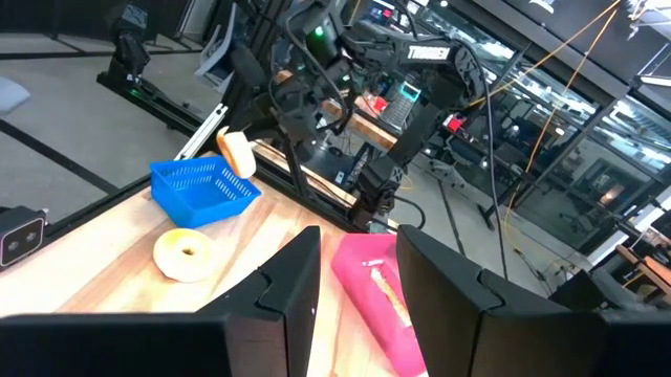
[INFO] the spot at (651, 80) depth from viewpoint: 333 centimeters.
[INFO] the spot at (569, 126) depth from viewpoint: 367 centimeters.
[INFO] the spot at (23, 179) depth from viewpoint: 150 centimeters.
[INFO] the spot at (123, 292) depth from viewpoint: 39 centimeters.
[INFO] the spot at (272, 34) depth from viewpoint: 65 centimeters.
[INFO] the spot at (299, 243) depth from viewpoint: 9 centimeters.
